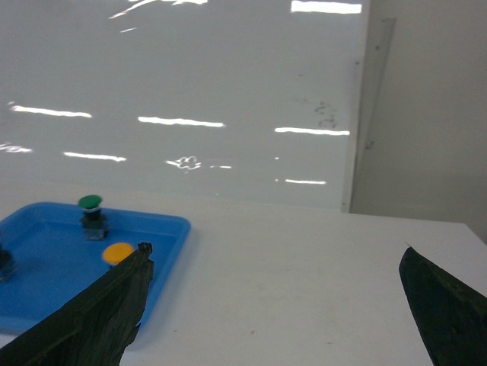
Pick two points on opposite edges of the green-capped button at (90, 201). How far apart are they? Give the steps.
Actual size ≈ 3.8 cm
Opposite edges: (78, 203), (101, 200)
Size in the image = √((101 − 78)² + (203 − 200)²) = 23 px
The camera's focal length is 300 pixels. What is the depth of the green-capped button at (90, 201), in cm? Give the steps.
Depth = focal length × actual size ÷ size in the image = 300 × 3.8 ÷ 23 = 49.6 cm
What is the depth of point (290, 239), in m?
0.591
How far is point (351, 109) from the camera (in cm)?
68.1
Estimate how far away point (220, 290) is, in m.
0.466
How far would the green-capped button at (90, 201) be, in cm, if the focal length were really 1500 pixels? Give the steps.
Depth = focal length × actual size ÷ size in the image = 1500 × 3.8 ÷ 23 = 247.8 cm
